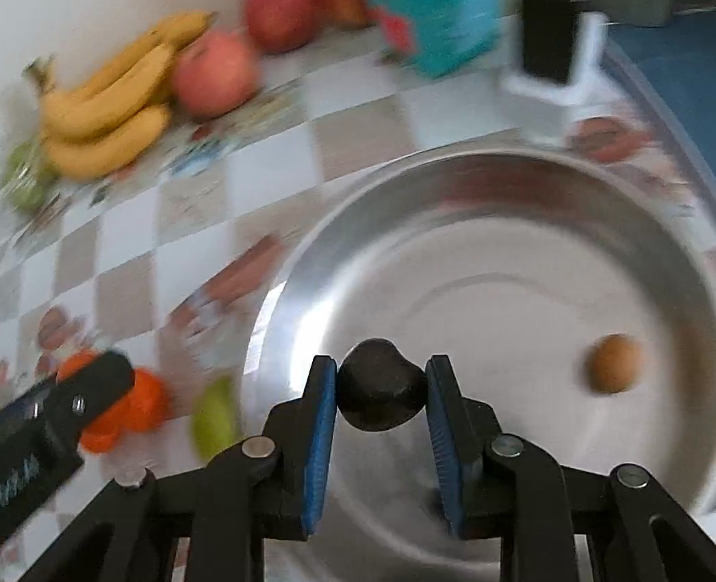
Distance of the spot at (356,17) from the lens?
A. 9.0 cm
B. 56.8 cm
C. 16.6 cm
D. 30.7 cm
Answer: D
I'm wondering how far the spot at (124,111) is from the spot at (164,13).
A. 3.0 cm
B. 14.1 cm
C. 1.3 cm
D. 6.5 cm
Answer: B
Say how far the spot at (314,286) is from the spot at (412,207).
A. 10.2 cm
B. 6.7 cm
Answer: B
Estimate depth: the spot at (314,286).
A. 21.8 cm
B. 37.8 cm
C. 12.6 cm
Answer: A
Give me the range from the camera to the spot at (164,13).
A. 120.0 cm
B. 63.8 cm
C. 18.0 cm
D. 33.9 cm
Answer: D
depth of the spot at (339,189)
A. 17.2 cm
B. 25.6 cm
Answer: B
